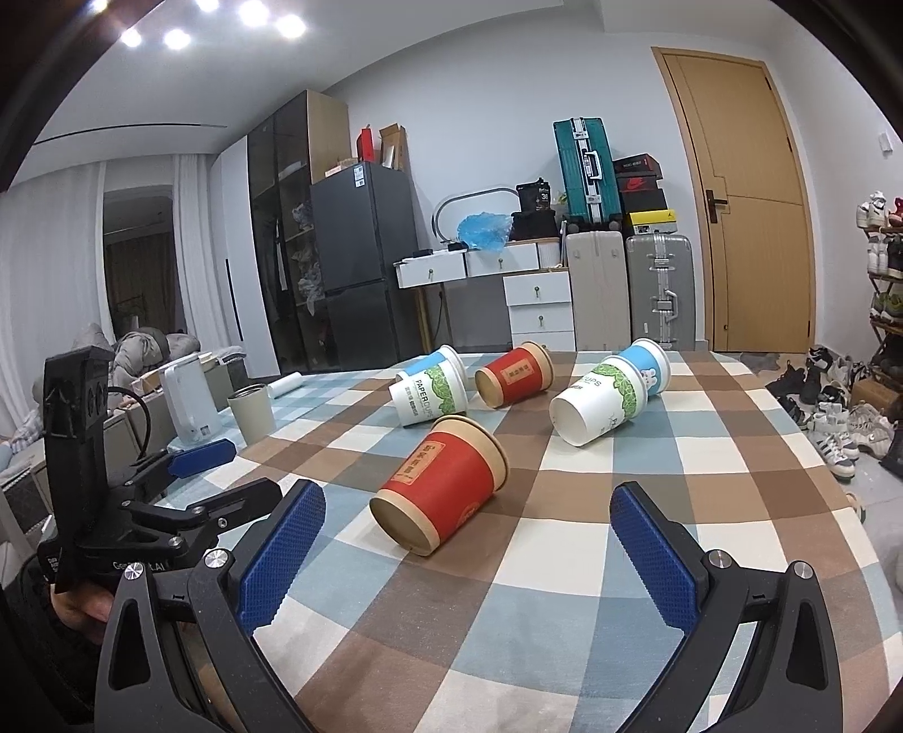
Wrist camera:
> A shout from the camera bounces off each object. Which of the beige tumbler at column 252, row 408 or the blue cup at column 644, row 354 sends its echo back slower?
the beige tumbler
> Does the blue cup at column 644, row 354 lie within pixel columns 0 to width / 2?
no
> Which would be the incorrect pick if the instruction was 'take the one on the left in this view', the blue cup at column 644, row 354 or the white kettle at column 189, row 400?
the blue cup
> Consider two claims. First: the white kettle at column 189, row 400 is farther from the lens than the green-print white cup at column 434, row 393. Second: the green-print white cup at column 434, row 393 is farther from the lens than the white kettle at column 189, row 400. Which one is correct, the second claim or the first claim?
the first claim
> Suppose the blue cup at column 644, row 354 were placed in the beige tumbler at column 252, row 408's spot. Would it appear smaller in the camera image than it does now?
yes
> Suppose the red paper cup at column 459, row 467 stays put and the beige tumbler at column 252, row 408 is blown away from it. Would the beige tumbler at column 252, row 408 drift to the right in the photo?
no
